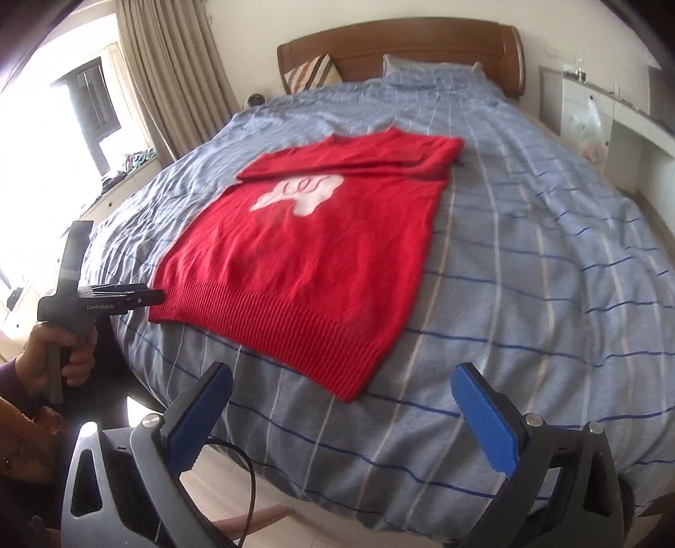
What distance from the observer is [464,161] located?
34.1 cm

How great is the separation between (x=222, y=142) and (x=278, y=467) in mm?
1166

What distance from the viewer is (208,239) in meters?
0.305

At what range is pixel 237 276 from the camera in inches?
9.48

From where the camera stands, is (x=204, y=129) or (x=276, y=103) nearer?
(x=276, y=103)

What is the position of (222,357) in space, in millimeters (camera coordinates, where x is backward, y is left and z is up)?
(-223, 113, -64)

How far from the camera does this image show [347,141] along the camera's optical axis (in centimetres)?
47.5

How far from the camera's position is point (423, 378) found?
161 millimetres

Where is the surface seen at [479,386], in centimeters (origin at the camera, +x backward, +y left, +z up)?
(-8.0, -5.0, -3.5)

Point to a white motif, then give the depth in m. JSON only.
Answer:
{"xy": [302, 192], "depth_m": 0.326}

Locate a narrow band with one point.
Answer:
(359, 158)

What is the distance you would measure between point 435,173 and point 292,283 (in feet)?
0.764

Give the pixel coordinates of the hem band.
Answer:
[295,320]

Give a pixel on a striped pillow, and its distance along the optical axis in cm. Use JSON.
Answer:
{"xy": [312, 71], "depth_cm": 138.3}

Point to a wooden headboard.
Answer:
(422,46)

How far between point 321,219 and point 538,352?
0.230 m

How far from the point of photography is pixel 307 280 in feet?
0.705

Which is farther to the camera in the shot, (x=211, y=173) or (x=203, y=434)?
(x=211, y=173)

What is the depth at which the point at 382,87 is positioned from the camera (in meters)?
1.076

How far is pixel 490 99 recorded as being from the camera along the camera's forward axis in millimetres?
745

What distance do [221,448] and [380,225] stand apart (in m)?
0.280

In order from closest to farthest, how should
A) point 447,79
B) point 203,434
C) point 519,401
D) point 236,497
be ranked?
point 203,434 < point 519,401 < point 236,497 < point 447,79
